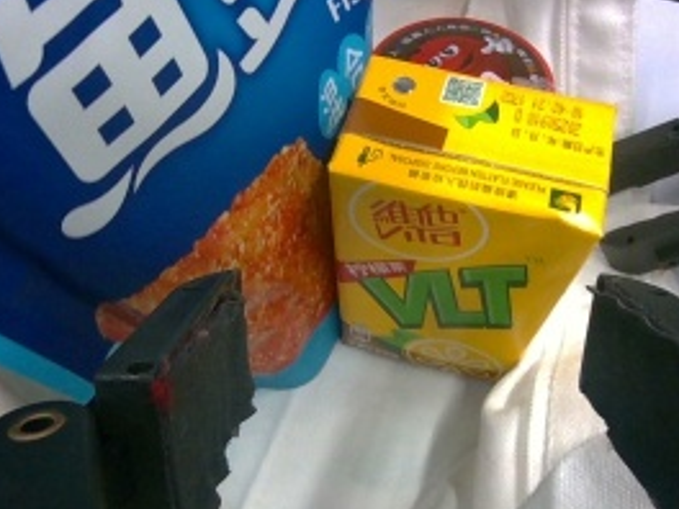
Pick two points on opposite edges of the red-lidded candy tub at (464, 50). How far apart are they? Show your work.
Real size ≈ 5.5 cm
Edge pixels: (391, 31), (545, 61)
Apparent size = √((545 − 391)² + (61 − 31)²) = 157 px
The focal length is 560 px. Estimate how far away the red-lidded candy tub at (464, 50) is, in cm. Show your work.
Depth = focal length × real size / apparent size = 560 × 5.5 / 157 = 19.6 cm
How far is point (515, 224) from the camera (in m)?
0.126
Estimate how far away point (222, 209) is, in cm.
12.2
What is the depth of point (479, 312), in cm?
16.5
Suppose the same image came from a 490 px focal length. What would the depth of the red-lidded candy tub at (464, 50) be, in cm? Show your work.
Depth = focal length × real size / apparent size = 490 × 5.5 / 157 = 17.2 cm
